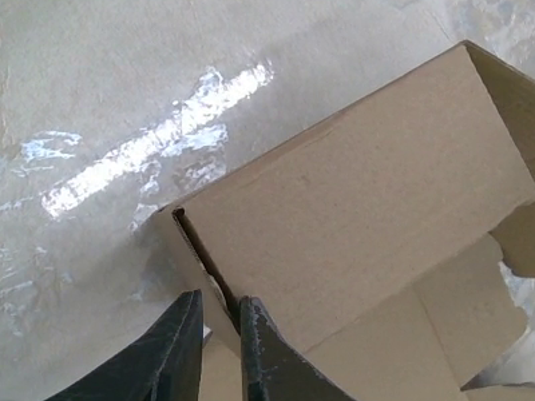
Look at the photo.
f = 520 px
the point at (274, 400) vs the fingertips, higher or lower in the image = lower
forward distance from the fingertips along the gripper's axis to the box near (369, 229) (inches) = 1.0
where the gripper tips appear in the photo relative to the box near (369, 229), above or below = below
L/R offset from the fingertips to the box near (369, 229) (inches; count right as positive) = 1.8
